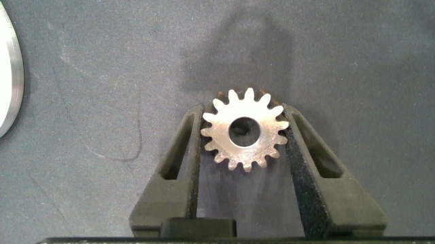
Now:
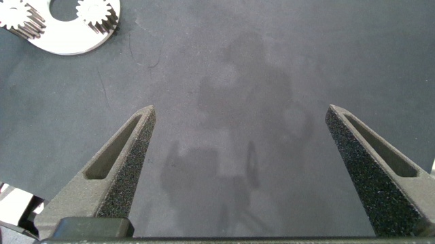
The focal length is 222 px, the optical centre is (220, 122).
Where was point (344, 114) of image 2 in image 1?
on the gripper
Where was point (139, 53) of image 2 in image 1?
[96, 132]
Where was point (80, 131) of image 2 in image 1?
out of view
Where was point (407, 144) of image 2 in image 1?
out of view
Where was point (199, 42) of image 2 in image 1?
[226, 85]
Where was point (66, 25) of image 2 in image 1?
out of view
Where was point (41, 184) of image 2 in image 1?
out of view
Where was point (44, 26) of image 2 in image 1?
out of view
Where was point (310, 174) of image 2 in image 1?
out of view
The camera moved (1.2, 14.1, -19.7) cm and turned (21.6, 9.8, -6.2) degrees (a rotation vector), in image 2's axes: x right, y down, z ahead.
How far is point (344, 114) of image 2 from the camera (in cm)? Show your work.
In image 1: it moves with the camera, so can't triangulate
Depth by eye ≈ 11.0 cm
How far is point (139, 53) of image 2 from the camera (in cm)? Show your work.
In image 1: (96, 132)
Lens distortion: small
Without the rotation = (96, 132) rotated by (-21.6, -9.8, 6.2) degrees = (20, 209)
Shift in y = 209 - 53 = 156 px
Pixels from centre = 209 - 122 = 87 px
Depth = (focal length · move down - pixels from centre · move ahead) / shift = (222 · 14.1 - 87 · (-19.7)) / 156 = (3130.2 - (-1713.9)) / 156 = 4844.1 / 156 = 31.1 cm
